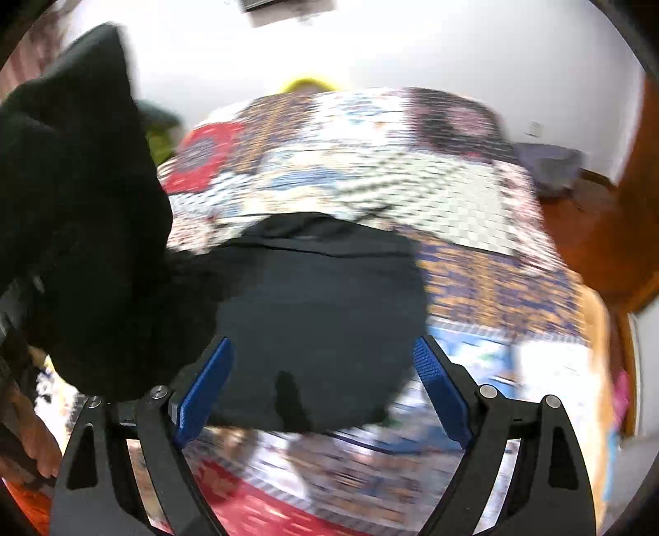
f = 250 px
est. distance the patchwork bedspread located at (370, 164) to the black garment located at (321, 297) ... 27cm
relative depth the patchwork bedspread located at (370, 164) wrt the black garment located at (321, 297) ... 15cm
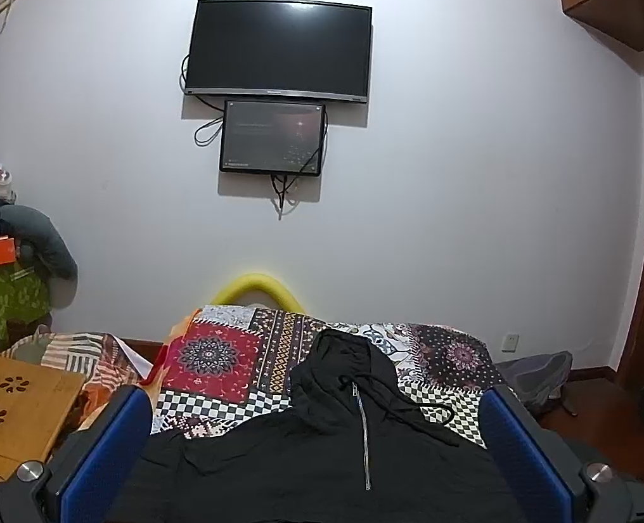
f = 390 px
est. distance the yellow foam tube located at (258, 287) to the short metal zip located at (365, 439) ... 111cm
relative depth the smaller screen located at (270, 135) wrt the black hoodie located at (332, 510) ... 101cm
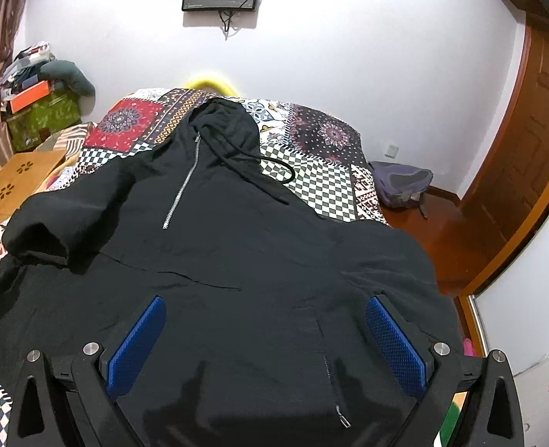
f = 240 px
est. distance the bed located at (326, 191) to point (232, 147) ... 21cm
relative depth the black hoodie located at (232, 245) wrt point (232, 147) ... -10cm
